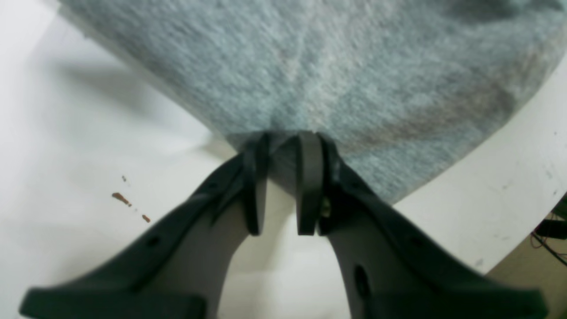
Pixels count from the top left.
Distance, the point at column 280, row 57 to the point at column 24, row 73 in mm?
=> A straight line from the point at column 280, row 57 to the point at column 24, row 73 would be 117 mm long.
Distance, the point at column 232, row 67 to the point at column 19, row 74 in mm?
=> A straight line from the point at column 232, row 67 to the point at column 19, row 74 would be 99 mm long.
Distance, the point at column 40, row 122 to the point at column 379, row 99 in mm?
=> A straight line from the point at column 40, row 122 to the point at column 379, row 99 would be 163 mm long.
